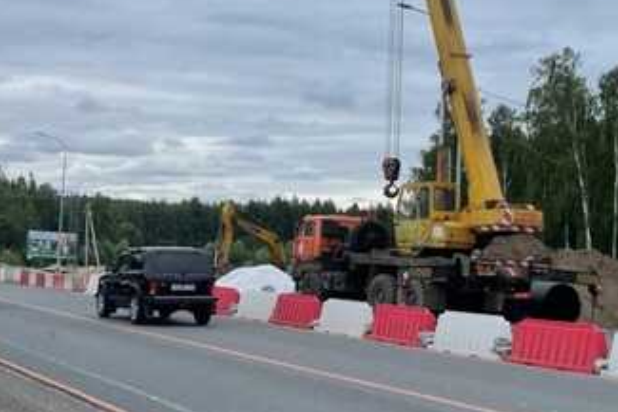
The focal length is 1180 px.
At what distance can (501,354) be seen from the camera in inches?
848

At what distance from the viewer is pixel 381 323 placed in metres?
25.4

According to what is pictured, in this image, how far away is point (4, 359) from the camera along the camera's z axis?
18.0 metres

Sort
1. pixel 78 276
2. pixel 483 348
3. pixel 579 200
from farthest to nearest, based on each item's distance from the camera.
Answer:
pixel 579 200 > pixel 78 276 > pixel 483 348

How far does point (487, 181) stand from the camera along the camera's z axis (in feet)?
89.3

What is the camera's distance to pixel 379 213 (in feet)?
115

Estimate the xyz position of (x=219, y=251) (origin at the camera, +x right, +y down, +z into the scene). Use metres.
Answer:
(-3.57, 1.82, 46.81)

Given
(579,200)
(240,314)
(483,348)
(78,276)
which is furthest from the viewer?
(579,200)

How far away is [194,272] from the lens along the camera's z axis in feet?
90.1

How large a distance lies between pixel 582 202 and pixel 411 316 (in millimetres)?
37047

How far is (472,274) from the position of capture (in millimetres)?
26621

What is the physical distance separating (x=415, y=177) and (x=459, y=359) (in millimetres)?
48708

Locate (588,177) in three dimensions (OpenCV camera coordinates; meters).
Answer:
(14.42, -1.45, 62.81)

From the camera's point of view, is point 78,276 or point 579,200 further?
point 579,200

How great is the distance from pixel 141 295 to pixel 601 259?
2000 cm

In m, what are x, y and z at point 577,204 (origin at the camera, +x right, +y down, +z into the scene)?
(14.04, -0.07, 63.64)

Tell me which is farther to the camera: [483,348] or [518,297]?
[518,297]

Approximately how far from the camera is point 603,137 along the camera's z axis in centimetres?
6246

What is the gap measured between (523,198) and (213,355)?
49777 mm

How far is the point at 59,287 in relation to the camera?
167 feet

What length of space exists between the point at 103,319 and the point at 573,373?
13205 mm

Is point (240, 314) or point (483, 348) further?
point (240, 314)

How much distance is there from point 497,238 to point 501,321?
5.42 m
